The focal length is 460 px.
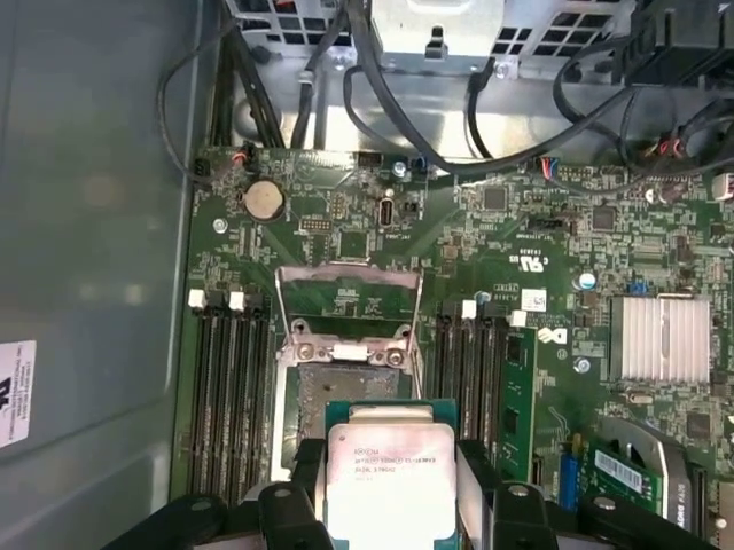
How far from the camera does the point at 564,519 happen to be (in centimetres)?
10.6

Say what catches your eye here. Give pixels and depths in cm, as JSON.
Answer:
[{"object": "cpu cover", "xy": [348, 300], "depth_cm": 24.0}, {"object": "finned heatsink", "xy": [664, 339], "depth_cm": 22.4}]

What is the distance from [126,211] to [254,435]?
126 mm

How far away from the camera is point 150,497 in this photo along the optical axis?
8.88 inches

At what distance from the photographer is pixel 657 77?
0.191 meters

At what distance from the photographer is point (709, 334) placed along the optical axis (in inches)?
8.76

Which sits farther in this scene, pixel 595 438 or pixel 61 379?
pixel 595 438

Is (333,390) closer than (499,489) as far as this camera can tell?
No

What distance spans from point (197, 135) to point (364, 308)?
0.430 feet

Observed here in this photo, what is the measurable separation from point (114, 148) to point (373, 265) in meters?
0.129

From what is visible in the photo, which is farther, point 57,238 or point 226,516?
point 57,238

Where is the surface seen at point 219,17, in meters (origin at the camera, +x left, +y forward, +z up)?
(0.082, 0.255, 0.148)

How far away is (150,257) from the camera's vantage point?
0.690ft

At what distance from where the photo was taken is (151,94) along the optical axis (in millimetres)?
202

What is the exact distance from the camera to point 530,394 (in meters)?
0.204

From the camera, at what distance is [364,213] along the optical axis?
24.4cm

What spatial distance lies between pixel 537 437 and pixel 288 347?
0.137 metres

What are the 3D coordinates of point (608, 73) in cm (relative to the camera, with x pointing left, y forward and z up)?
(-14.2, 26.2, 12.0)
